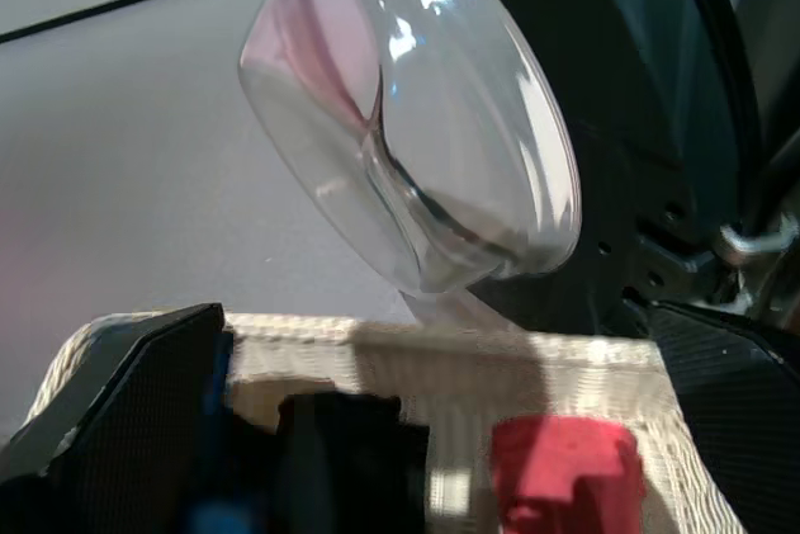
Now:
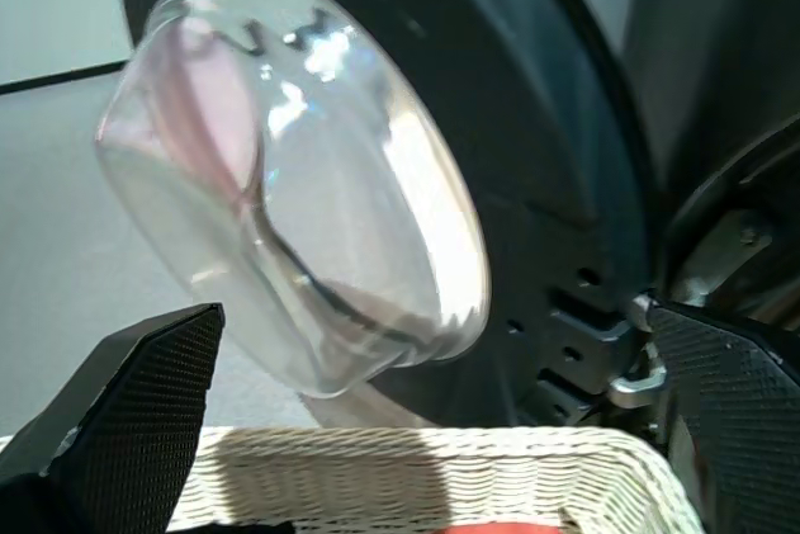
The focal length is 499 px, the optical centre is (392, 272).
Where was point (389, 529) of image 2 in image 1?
[477, 412]
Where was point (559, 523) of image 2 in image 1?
[630, 423]
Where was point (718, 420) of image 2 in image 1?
on the gripper
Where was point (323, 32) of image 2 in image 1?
out of view
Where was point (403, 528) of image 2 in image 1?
[489, 412]
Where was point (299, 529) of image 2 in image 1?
[404, 403]
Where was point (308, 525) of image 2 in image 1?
[411, 401]
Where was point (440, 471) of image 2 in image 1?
[525, 370]
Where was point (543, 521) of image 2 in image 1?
[614, 420]
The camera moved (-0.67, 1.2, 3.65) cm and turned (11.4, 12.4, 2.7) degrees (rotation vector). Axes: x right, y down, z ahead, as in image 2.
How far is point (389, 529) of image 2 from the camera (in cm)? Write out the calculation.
In image 1: (477, 412)
Lens distortion: small
With the camera's turn undone = (477, 412) rotated by (-11.4, -12.4, -2.7) degrees = (380, 522)
Shift in x = 380 - 389 = -9 px, too small to triangulate
Depth ≈ 29.4 cm
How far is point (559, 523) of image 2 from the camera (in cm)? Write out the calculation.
In image 1: (630, 423)
Lens distortion: small
With the camera's turn undone = (630, 423) rotated by (-11.4, -12.4, -2.7) degrees = (530, 513)
Shift in x = 530 - 559 = -29 px
Pixels from centre = 530 - 392 = 138 px
Depth = (focal length × move right - pixels from centre × move ahead) / shift = (499 × (-0.67) - 138 × 3.65) / (-29) = (-334.33 - 503.7) / (-29) = -838.03 / (-29) = 28.9 cm
